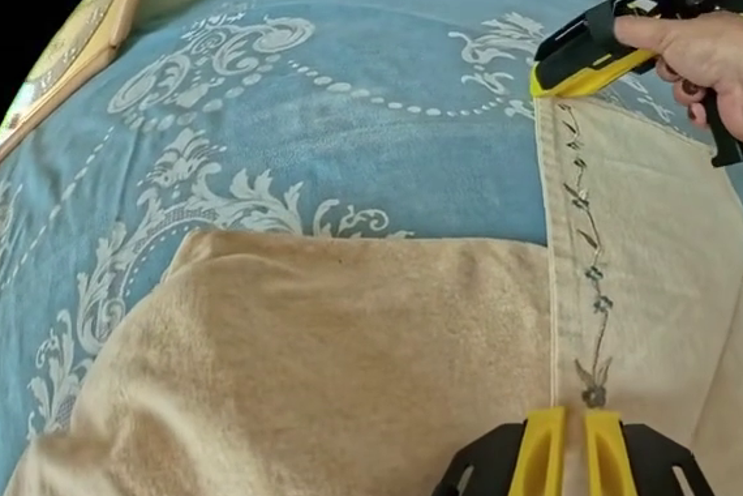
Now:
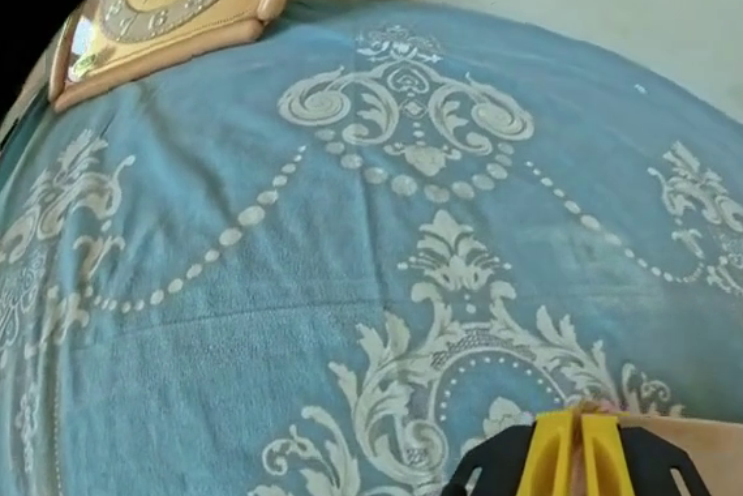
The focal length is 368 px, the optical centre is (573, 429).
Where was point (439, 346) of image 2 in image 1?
[142, 234]
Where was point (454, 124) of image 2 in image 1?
[231, 58]
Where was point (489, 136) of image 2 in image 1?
[259, 55]
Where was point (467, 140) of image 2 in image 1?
[237, 66]
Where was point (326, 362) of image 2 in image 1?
[76, 274]
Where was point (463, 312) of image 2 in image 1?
[169, 200]
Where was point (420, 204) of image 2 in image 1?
[170, 131]
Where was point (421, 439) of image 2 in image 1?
[109, 314]
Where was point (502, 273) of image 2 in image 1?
[215, 156]
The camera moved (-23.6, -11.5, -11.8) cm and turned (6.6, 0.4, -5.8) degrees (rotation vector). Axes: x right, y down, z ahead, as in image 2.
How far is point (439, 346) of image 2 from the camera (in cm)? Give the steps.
Same point in image 1: (142, 234)
Lens distortion: too large to triangulate
Depth ≈ 27.4 cm
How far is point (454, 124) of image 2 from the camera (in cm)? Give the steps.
Same point in image 1: (231, 58)
Lens distortion: too large to triangulate
Depth ≈ 33.5 cm
